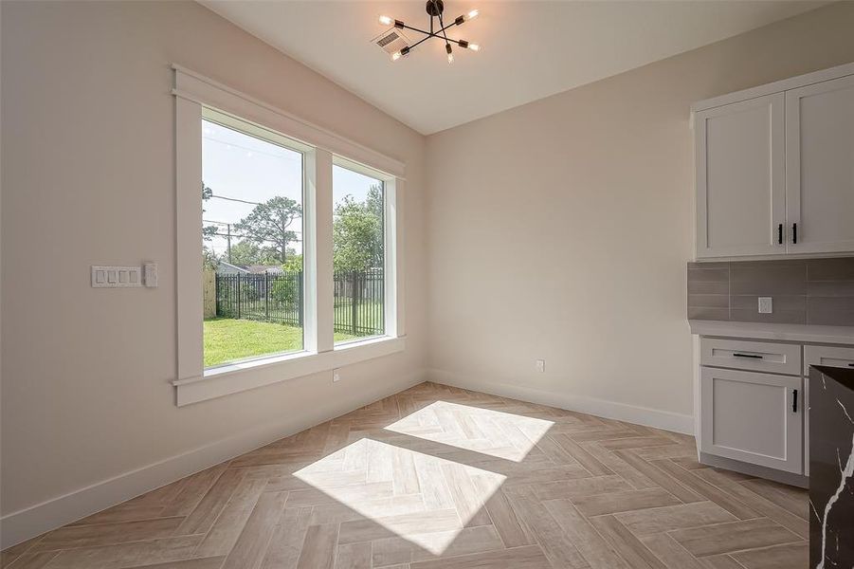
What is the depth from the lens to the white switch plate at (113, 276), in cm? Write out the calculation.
Edges: (90, 276), (142, 276)
Real size parallel to the image plane ~ 29.4 cm
Size in pixels = 142 - 90 = 52 px
Focal length ~ 370 px
Distance from the camera = focal length * real size / size in pixels = 370 * 29.4 / 52 = 209.2 cm
